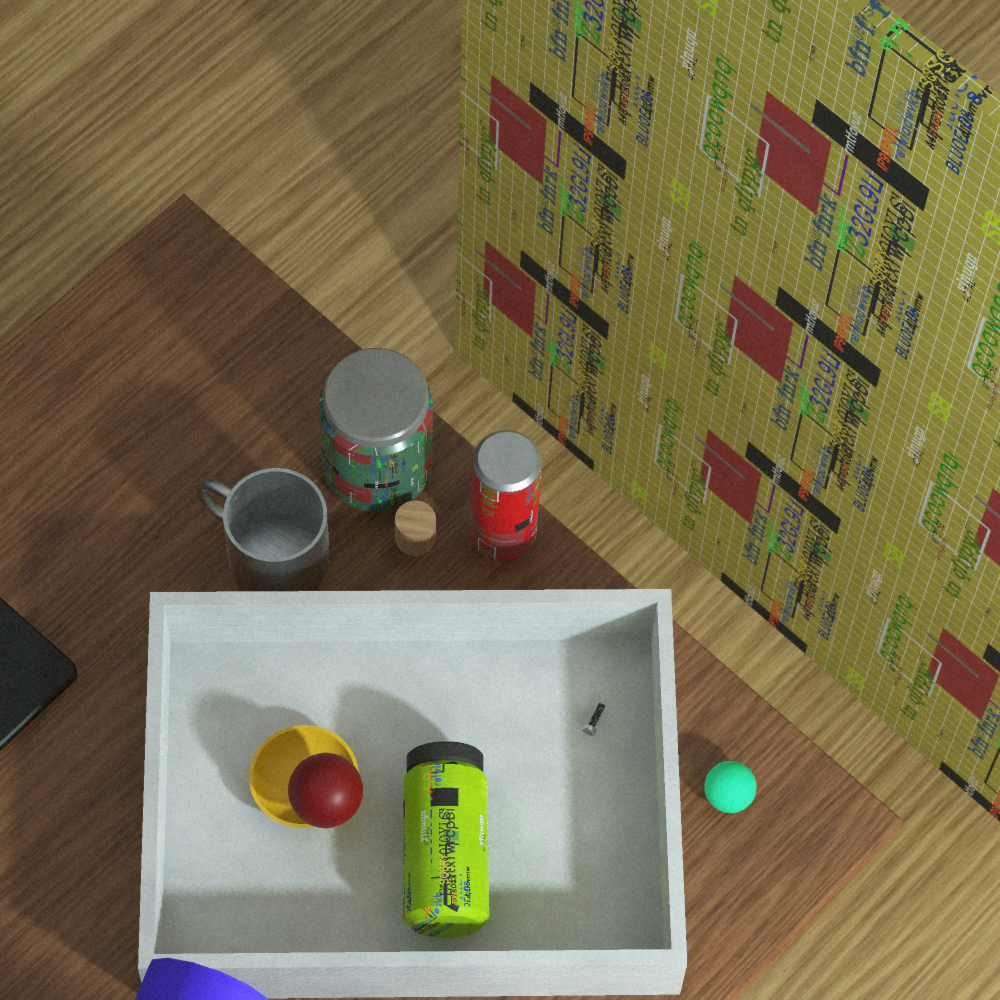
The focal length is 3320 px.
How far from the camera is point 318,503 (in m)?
2.592

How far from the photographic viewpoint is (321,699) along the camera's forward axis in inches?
101.80

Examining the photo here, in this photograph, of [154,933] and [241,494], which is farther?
[241,494]

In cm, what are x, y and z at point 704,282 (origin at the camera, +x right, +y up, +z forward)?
(18.6, 19.7, 301.3)

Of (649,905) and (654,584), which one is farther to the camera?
(654,584)

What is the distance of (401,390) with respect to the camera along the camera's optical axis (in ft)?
8.419

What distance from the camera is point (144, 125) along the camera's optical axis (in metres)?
3.697

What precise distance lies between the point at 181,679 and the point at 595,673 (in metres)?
0.324

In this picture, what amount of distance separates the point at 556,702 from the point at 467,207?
83.6 cm

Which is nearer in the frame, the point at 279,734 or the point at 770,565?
the point at 279,734

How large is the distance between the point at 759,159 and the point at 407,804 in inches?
25.57

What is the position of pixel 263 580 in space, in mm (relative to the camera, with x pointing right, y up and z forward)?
(-184, -63, 2585)

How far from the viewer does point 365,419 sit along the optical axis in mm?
2555

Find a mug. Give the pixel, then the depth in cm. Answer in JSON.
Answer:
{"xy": [272, 529], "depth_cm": 264.7}

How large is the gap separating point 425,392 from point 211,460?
0.214 meters

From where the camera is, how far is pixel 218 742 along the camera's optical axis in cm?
256.8

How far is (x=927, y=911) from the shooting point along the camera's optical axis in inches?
130.61

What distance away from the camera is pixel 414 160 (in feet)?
12.091
